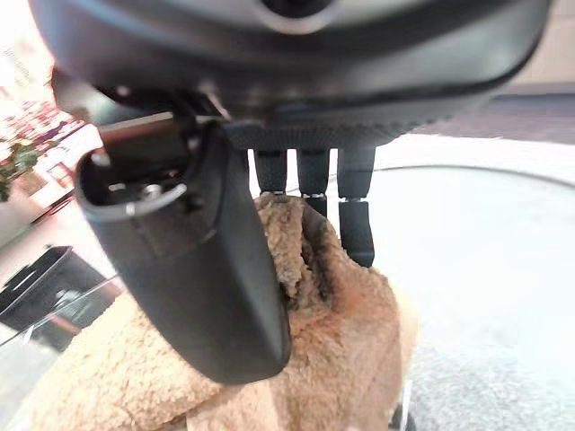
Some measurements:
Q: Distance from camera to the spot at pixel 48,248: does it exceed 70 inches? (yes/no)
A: no
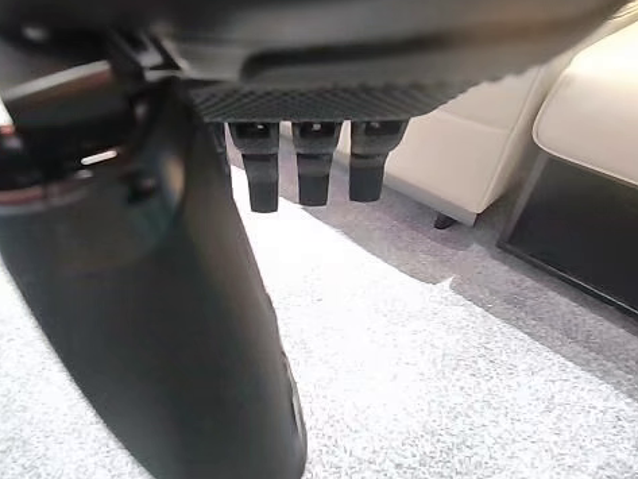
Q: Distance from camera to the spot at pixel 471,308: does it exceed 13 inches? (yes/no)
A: yes
